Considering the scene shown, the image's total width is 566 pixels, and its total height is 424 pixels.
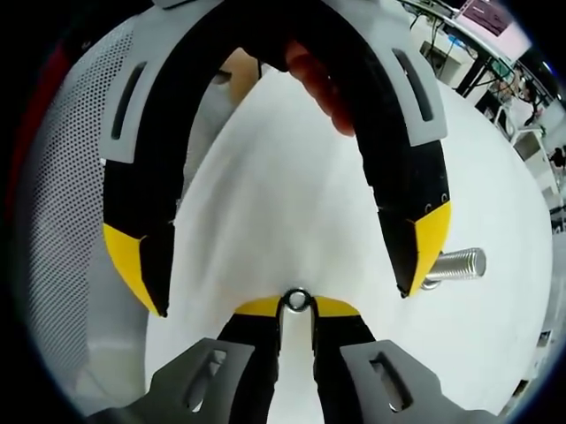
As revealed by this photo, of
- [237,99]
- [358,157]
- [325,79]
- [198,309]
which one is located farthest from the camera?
[237,99]

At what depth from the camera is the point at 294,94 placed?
0.587 ft

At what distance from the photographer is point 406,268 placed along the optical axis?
6.6 centimetres

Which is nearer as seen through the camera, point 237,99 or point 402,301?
point 402,301

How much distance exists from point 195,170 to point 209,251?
0.251ft

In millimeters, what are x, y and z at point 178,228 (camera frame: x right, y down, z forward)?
(-94, 10, 138)

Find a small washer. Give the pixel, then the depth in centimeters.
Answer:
(298, 299), 12.2 centimeters

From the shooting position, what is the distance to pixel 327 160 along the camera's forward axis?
0.154m

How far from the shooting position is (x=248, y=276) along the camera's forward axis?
12.8cm

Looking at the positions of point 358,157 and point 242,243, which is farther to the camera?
point 358,157

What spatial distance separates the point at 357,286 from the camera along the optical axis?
0.125m

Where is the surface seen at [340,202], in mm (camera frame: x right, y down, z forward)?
(40, -11, 143)

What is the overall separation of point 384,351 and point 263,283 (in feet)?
0.308

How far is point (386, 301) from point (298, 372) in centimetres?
8.8

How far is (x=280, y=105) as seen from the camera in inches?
6.84

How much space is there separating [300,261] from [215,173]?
102 millimetres

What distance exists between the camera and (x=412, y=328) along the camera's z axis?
11.3cm

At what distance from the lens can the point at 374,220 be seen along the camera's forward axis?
0.455 feet
